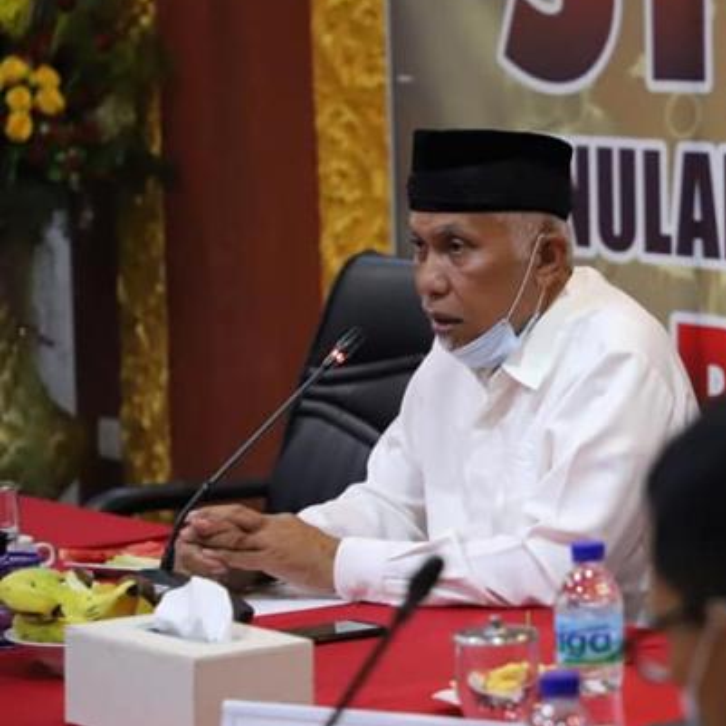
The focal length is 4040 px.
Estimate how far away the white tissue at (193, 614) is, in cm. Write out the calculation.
Edges: (150, 617), (233, 617)
Actual size across the view ≈ 9.3 cm
Size in the image = 233 - 150 = 83 px
Distance = focal length * actual size / size in the image = 4040 * 9.3 / 83 = 452.7 cm
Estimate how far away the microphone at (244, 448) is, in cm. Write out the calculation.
Edges: (355, 327), (159, 566)
Actual size across the view ≈ 42.8 cm
Size in the image = sqrt((355 - 159)^2 + (566 - 327)^2) = 309 px
Distance = focal length * actual size / size in the image = 4040 * 42.8 / 309 = 559.6 cm
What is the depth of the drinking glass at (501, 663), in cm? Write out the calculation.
Edges: (496, 617), (496, 720)
Actual size across the view ≈ 11.0 cm
Size in the image = 720 - 617 = 103 px
Distance = focal length * actual size / size in the image = 4040 * 11.0 / 103 = 431.5 cm
